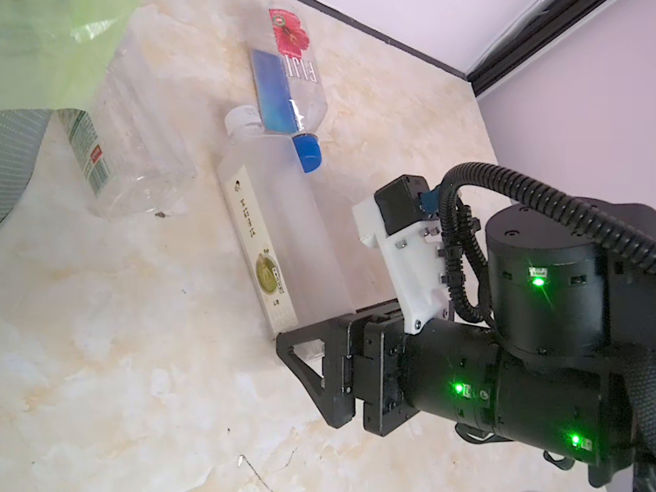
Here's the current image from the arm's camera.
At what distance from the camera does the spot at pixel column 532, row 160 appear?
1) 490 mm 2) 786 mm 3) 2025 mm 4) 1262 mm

2

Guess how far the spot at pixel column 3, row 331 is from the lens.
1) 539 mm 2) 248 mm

2

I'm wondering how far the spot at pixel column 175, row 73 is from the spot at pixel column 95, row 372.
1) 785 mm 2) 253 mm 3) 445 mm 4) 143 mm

2

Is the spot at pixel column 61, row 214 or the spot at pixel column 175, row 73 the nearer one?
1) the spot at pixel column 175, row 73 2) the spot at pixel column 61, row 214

2

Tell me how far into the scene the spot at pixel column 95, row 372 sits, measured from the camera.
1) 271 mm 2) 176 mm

1

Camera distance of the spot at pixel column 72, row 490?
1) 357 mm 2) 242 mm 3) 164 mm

2

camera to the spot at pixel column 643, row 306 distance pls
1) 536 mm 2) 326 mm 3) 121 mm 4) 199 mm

4

